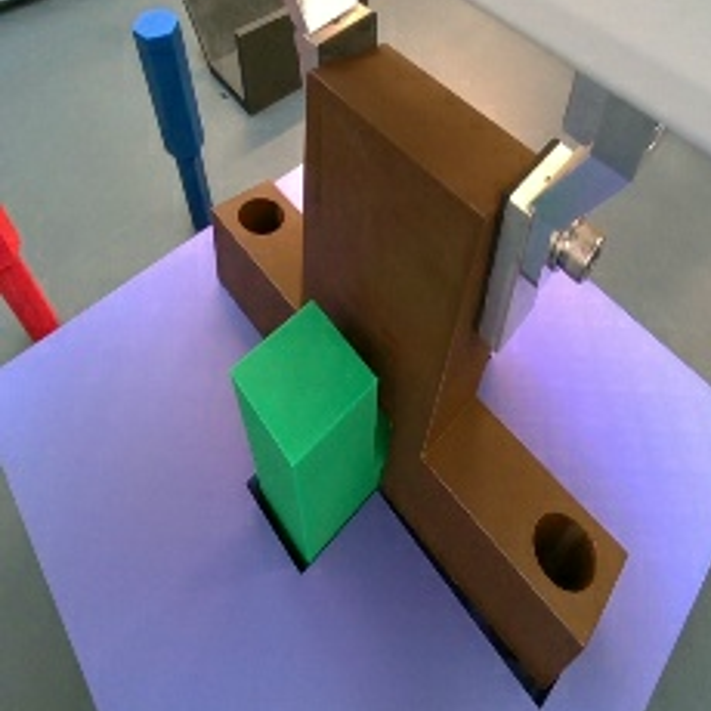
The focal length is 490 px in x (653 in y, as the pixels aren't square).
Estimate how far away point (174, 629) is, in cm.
15.4
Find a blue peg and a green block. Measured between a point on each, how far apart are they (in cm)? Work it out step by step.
Blue peg: pixel (168, 103), depth ≈ 25.3 cm
Green block: pixel (310, 415), depth ≈ 13.0 cm
Difference across the image ≈ 14.2 cm
Depth difference = 25.3 − 13.0 = 12.3 cm
Distance = √(difference across the image² + depth difference²) = √(14.2² + 12.3²) = 18.8 cm
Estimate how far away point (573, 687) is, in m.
0.153
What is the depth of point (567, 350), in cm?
21.5
